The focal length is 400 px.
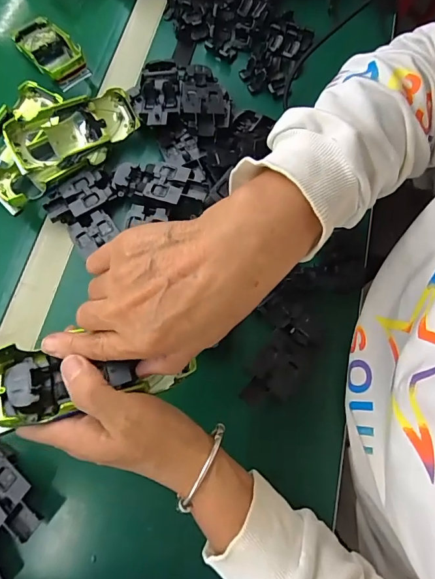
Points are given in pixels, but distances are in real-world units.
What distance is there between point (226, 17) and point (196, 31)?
41 mm

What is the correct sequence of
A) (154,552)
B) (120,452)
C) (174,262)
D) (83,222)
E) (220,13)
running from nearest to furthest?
1. (174,262)
2. (120,452)
3. (154,552)
4. (83,222)
5. (220,13)

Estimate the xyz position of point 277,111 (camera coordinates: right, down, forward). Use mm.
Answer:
(74, -220, 466)

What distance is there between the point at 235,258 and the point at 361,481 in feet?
0.781

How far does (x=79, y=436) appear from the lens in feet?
0.875

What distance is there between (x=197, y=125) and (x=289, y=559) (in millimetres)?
370

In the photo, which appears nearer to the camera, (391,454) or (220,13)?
(391,454)

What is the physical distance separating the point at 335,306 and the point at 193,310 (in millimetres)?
207

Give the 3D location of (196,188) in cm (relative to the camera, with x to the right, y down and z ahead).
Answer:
(-2.2, -10.6, 40.1)

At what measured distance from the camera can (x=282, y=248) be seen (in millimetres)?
223

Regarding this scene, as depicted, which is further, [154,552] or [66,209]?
[66,209]

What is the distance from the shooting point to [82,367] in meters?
0.262

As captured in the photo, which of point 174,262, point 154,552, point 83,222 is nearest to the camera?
point 174,262

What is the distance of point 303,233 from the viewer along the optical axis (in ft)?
0.732

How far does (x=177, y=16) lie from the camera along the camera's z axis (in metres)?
0.467

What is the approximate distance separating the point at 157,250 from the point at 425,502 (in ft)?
0.677

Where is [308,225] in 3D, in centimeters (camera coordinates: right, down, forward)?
(5.2, -3.8, 22.3)

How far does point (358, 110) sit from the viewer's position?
0.247 m

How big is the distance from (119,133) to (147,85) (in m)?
0.061

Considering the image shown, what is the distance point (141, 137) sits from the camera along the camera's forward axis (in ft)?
1.424

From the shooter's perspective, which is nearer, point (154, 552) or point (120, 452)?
point (120, 452)

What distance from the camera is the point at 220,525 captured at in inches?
11.02

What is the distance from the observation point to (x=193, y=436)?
28.5cm
